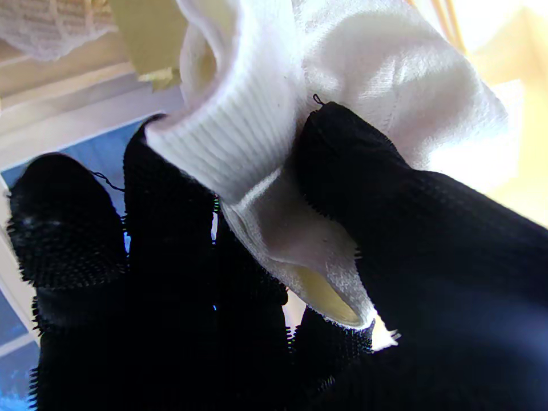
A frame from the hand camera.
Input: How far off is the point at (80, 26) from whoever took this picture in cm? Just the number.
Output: 38.3
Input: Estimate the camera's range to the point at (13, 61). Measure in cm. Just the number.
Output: 36.1
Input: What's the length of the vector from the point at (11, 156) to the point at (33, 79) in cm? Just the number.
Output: 9.9
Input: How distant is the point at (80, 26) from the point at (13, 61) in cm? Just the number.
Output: 9.4
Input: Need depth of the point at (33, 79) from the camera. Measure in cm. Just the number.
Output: 36.4
